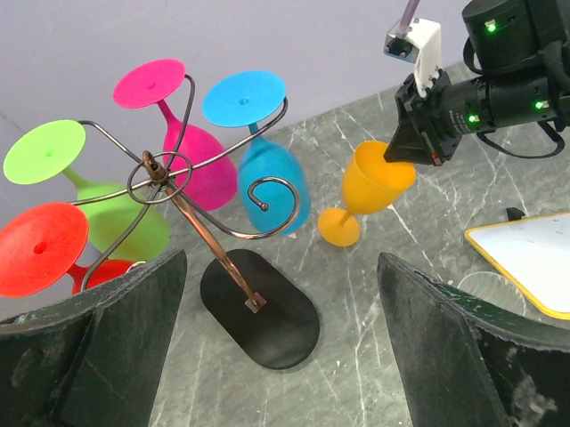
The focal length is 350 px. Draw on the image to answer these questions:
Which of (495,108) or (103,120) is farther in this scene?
(103,120)

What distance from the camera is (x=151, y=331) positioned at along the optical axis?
119 millimetres

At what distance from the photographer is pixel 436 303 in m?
0.10

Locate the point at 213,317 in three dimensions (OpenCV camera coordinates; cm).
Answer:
(-11.2, 16.1, 55.2)

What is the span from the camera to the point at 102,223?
14.36 inches

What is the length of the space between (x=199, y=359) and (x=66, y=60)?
50.1 centimetres

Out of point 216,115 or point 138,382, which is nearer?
point 138,382

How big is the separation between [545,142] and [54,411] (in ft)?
2.57

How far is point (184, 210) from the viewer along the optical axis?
31.8 cm

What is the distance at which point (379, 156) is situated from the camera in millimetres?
480

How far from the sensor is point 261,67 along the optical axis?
64.8 centimetres

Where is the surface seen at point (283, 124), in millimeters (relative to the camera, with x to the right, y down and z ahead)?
(-1, -202, 768)

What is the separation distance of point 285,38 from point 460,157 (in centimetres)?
38.8

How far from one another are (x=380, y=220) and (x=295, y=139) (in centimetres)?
26.7

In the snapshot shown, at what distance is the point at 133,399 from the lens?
0.344 feet

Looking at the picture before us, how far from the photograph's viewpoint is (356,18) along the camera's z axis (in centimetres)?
63.4

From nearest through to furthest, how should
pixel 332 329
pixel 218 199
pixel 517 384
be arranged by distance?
pixel 517 384
pixel 218 199
pixel 332 329

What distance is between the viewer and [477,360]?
7.6 centimetres

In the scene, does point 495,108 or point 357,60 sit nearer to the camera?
point 495,108

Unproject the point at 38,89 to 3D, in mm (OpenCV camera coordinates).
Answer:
(-389, -200, 546)

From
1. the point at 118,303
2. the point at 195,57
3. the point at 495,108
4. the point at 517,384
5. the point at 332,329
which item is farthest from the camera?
the point at 195,57

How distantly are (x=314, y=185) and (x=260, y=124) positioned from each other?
0.20 meters

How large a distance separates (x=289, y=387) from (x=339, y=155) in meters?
0.43
